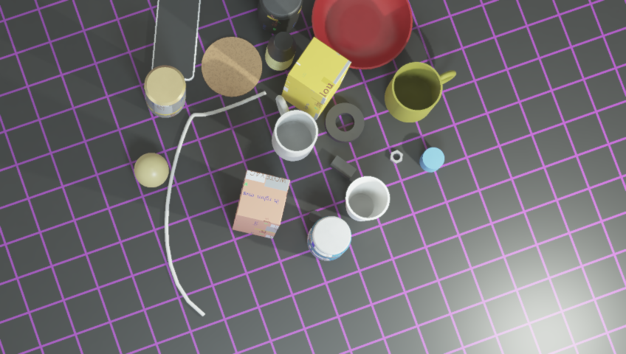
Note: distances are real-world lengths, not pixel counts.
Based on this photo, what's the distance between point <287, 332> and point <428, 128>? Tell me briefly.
Somewhere around 0.42 m.
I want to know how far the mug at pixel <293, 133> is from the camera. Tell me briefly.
2.91 m or so.
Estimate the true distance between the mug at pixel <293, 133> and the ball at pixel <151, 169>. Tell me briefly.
That's roughly 0.25 m.
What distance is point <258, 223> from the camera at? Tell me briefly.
Maybe 2.73 m.
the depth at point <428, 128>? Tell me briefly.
The depth is 2.94 m.
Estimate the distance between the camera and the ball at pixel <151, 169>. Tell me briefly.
About 2.84 m.
